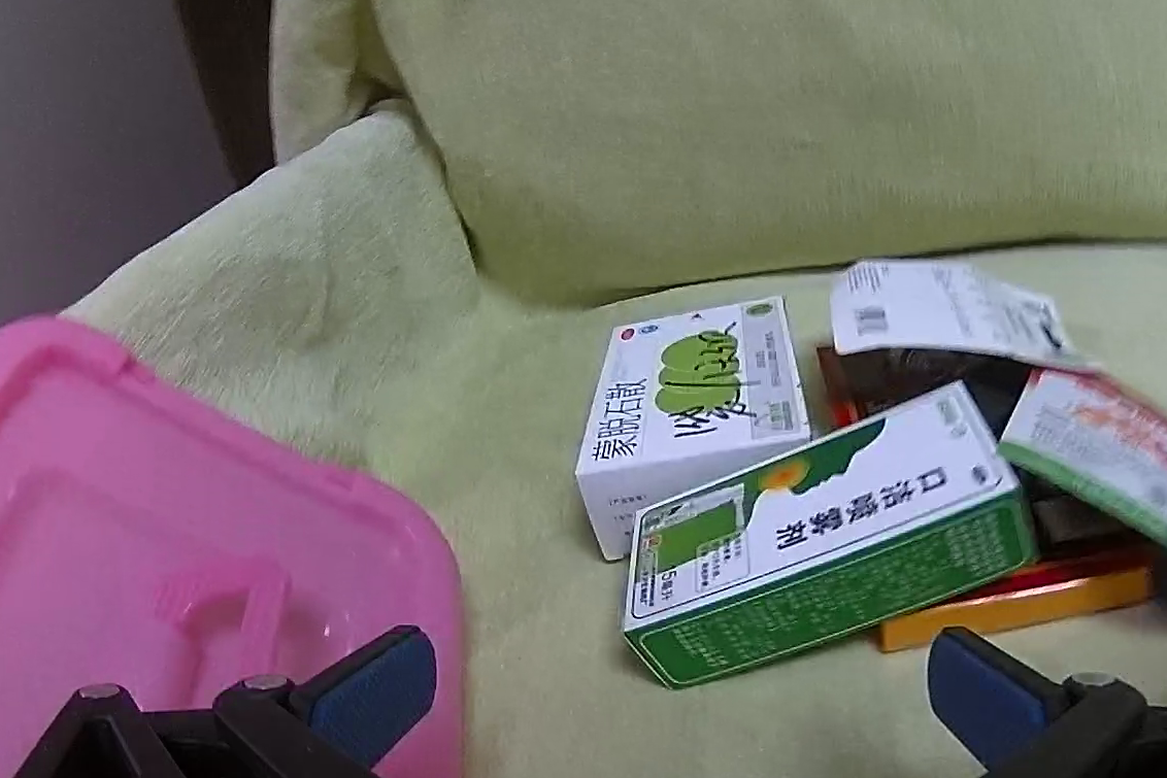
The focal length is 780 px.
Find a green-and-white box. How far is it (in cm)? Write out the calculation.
Location: (902, 510)
Edges: (623, 624), (1008, 467)
Apparent size = √((1008 − 623)² + (624 − 467)²) = 416 px
Actual size ≈ 11.0 cm
Depth = focal length × actual size / apparent size = 780 × 11.0 / 416 = 20.6 cm
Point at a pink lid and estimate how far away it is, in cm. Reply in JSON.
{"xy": [72, 523], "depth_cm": 15.4}
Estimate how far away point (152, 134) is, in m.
1.44
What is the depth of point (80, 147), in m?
1.21
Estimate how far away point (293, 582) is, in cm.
19.9
